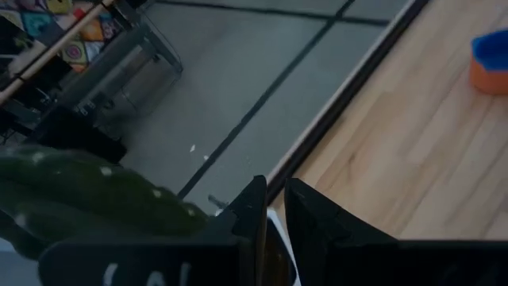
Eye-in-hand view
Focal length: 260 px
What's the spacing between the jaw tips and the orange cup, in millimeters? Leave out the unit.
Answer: 419
